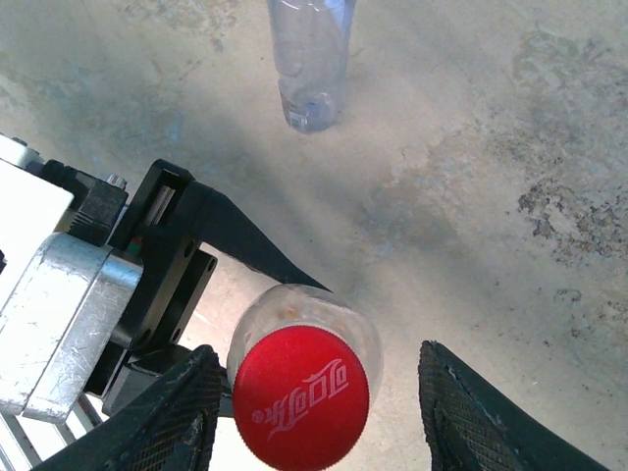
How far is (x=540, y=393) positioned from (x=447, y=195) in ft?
0.59

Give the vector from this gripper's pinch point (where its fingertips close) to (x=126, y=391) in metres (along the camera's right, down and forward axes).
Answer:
(-0.073, 0.027, 0.048)

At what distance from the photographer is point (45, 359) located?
8.8cm

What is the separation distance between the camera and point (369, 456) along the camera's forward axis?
30.2cm

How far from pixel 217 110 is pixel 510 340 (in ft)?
1.09

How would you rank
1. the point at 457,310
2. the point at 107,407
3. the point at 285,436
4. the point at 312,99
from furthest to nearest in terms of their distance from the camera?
the point at 457,310, the point at 312,99, the point at 107,407, the point at 285,436

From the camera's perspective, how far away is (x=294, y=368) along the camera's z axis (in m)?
0.08

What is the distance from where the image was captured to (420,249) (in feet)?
1.11

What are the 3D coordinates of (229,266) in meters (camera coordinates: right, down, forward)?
(-0.074, 0.029, 0.335)

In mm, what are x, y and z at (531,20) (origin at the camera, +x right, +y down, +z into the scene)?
(221, -216, 386)

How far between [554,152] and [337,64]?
22.8 cm

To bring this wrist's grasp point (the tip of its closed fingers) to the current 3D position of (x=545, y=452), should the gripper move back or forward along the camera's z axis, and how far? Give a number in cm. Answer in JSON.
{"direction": "back", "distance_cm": 4.4}

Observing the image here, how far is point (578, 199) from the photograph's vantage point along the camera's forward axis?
0.34m

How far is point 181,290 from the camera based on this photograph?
0.19 metres

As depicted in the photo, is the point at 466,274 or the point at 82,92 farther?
the point at 82,92

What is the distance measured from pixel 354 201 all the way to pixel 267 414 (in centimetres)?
27.9

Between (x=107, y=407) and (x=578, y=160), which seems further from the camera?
(x=578, y=160)

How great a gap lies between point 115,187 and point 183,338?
24.7cm

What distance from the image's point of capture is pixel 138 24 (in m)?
0.39

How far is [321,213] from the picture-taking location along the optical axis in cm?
34.5

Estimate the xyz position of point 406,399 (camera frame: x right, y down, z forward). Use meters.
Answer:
(0.075, 0.135, 0.311)

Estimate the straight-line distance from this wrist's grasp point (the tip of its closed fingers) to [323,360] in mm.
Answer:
14

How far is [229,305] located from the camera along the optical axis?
0.33 metres

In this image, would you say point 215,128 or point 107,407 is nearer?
point 107,407

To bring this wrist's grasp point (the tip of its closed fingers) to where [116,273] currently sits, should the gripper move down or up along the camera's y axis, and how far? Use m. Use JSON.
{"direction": "up", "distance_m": 0.023}

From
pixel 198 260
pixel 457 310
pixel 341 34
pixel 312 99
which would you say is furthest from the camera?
pixel 457 310

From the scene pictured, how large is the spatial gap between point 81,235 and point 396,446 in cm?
29.3
